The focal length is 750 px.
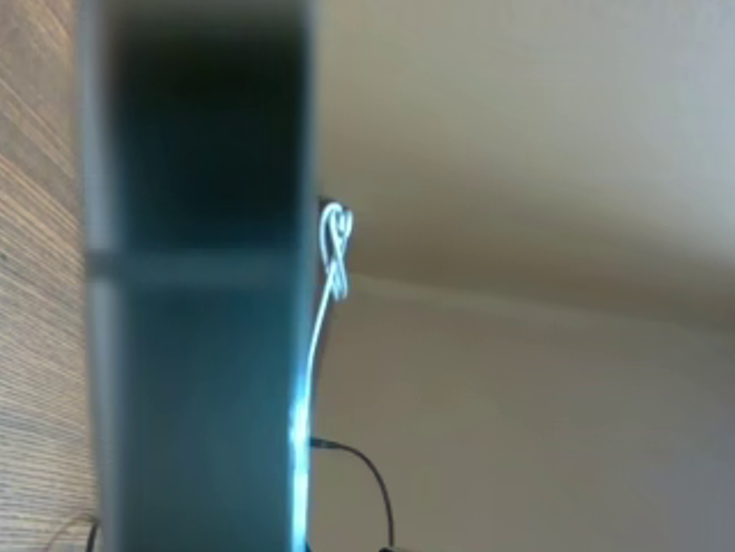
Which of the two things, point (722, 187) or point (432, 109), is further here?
point (722, 187)

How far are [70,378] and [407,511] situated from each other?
719 mm

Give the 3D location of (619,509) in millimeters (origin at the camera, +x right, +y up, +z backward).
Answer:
(308, -293, -990)

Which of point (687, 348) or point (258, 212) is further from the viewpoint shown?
point (687, 348)

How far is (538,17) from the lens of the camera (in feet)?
1.706

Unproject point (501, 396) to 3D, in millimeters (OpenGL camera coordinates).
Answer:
(172, -161, -1032)

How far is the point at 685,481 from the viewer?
99.9 cm

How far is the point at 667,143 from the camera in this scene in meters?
0.653

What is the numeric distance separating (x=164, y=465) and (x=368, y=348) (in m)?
1.013

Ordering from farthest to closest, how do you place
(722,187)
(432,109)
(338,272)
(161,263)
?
1. (338,272)
2. (722,187)
3. (432,109)
4. (161,263)

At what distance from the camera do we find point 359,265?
1065 mm

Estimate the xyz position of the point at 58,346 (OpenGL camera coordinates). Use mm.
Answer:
(-147, -33, -335)

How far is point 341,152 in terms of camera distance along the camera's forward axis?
0.757m

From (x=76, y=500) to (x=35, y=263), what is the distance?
0.469ft

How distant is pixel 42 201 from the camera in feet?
1.000

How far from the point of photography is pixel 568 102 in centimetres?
61.3

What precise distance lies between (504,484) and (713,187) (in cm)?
46.6

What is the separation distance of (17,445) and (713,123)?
21.47 inches

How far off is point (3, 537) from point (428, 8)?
42.1cm

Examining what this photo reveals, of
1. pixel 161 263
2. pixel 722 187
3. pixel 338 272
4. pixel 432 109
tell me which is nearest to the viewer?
pixel 161 263

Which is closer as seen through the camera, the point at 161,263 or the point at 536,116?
the point at 161,263

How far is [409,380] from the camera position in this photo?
104.2cm

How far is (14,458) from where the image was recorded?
0.309m
